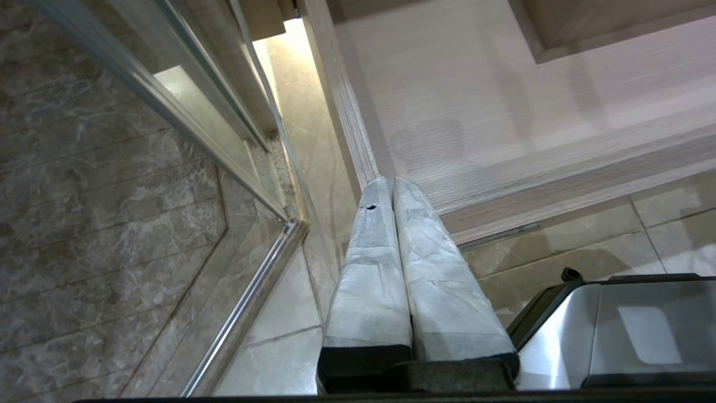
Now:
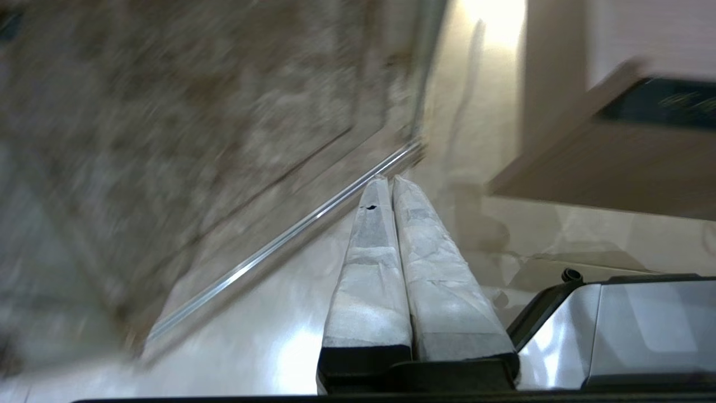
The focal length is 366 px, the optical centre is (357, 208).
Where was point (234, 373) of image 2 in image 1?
out of view
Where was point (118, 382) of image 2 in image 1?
out of view
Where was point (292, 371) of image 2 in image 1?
out of view
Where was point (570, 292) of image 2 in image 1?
on the gripper
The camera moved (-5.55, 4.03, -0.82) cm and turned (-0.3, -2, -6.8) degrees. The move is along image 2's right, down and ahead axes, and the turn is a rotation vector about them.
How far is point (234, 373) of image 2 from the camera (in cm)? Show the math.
Match in image 1: out of view, so can't triangulate
Depth by eye ≈ 58.7 cm
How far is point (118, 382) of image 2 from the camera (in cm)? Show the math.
Match in image 1: out of view, so can't triangulate
Depth by eye ≈ 59.1 cm
